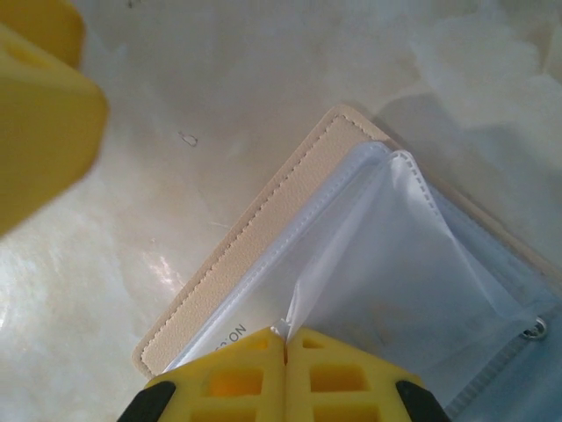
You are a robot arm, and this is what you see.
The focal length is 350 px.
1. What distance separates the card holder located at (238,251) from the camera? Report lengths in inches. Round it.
4 in
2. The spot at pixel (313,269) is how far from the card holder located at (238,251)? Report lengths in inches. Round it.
1 in
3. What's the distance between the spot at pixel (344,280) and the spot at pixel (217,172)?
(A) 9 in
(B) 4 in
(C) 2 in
(C) 2 in
